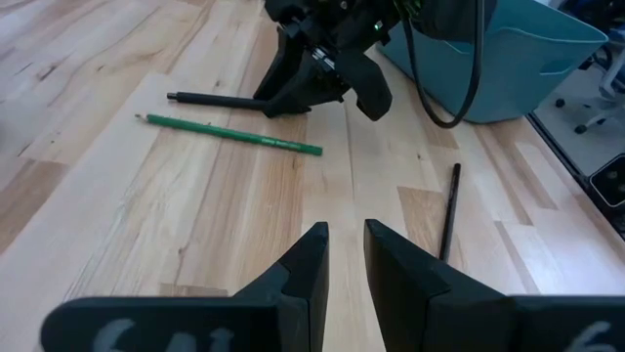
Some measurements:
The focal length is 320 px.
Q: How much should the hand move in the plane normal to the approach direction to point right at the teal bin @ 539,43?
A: Move the gripper 21.5 centimeters to the right and 7.6 centimeters up.
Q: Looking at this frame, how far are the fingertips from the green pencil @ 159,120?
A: 24.5 centimeters from the fingertips.
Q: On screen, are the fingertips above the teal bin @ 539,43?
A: No.
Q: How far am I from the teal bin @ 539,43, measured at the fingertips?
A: 33.6 centimeters, roughly.
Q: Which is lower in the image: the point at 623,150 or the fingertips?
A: The fingertips are lower in the image.
